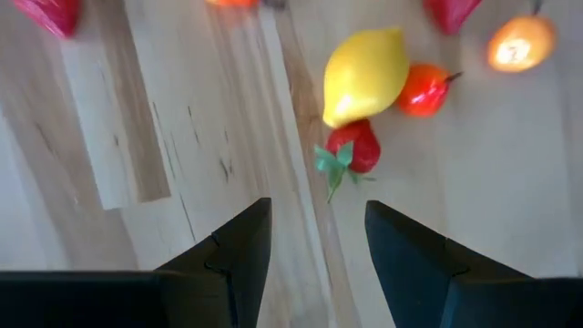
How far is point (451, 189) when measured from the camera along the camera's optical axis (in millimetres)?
198

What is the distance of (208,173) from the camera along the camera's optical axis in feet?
0.617

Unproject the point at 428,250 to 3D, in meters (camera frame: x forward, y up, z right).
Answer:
(0.068, -0.019, 0.031)

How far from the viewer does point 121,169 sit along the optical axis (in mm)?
185

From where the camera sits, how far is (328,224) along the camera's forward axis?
0.195 meters

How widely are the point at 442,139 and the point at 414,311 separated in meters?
0.150

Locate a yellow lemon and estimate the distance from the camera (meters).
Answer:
(365,74), 0.151 meters

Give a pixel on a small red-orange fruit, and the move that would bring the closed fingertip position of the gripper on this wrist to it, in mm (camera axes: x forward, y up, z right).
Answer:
[424,88], offset (56, 63, 64)

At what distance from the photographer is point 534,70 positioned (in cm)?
19.5

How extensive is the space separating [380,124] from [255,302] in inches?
5.68

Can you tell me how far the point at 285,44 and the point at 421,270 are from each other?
15.7 centimetres

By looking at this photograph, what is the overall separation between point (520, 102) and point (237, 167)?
0.193 m

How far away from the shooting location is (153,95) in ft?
0.599

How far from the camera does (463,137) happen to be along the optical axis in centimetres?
19.5

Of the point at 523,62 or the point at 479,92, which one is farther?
the point at 479,92

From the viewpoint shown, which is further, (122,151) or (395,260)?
(122,151)

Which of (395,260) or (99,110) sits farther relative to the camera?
(99,110)

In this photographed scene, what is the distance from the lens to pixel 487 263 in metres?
0.062

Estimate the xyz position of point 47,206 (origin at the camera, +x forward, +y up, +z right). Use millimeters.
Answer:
(184, -25, -155)

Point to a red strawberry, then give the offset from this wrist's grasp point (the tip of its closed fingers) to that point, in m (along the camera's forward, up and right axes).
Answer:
[355, 148], offset (0.057, 0.029, 0.025)
